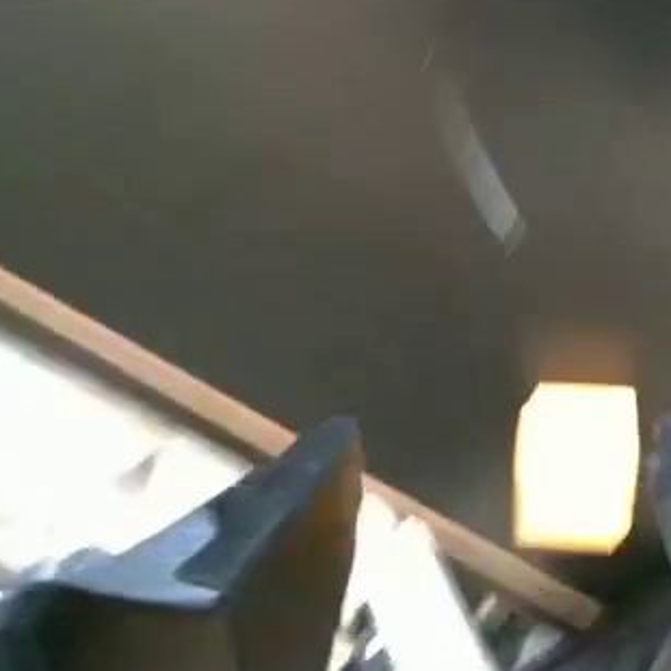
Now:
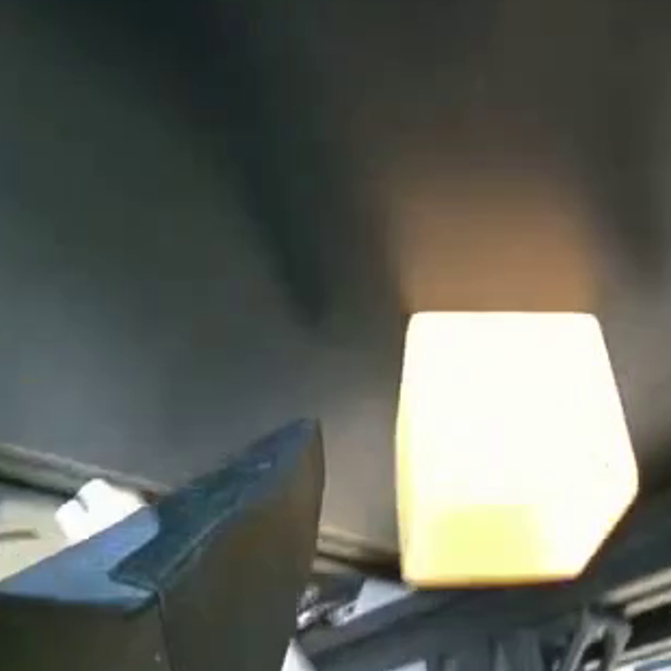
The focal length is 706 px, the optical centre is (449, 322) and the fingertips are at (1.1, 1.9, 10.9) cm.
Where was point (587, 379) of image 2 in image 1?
[623, 427]
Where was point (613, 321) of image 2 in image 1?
[641, 391]
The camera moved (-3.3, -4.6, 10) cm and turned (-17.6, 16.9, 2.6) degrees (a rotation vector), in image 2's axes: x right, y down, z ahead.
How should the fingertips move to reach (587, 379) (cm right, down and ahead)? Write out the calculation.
In image 1: (623, 427)
Lens distortion: small
With the camera's turn undone = (623, 427) rotated by (17.6, -16.9, -2.6) degrees = (410, 204)
Disparity in x = 410 - 587 = -177 px
Pixels from centre = 410 - 449 = -39 px
Depth = (focal length * move right - pixels from centre * move ahead) / disparity = (706 * (-3.3) - (-39) * 10) / (-177) = (-2329.8 - (-390)) / (-177) = -1939.8 / (-177) = 11.0 cm
Right of the camera = (x - centre x) * depth / focal length = (587 - 449) * 11.0 / 706 = 2.2 cm
Down from the camera = (y - centre y) * depth / focal length = (379 - 322) * 11.0 / 706 = 0.9 cm
From the fingertips = (right, down, depth) - fingertips = (2.2, 0.9, 11.0) - (1.1, 1.9, 10.9) = (1.1, -1.0, 0.1) cm
Would the fingertips close on that exact spot? yes
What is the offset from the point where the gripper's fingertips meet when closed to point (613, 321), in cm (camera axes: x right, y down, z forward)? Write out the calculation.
In image 1: (641, 391)
Lens distortion: small
With the camera's turn undone = (641, 391) rotated by (17.6, -16.9, -2.6) degrees = (426, 168)
Disparity in x = 426 - 613 = -187 px
Pixels from centre = 426 - 449 = -23 px
Depth = (focal length * move right - pixels from centre * move ahead) / disparity = (706 * (-3.3) - (-23) * 10) / (-187) = (-2329.8 - (-230)) / (-187) = -2099.8 / (-187) = 11.2 cm
Right of the camera = (x - centre x) * depth / focal length = (613 - 449) * 11.2 / 706 = 2.6 cm
Down from the camera = (y - centre y) * depth / focal length = (321 - 322) * 11.2 / 706 = 0.0 cm
From the fingertips = (right, down, depth) - fingertips = (2.6, 0.0, 11.2) - (1.1, 1.9, 10.9) = (1.5, -1.9, 0.3) cm
Would the fingertips close on that exact spot? maybe
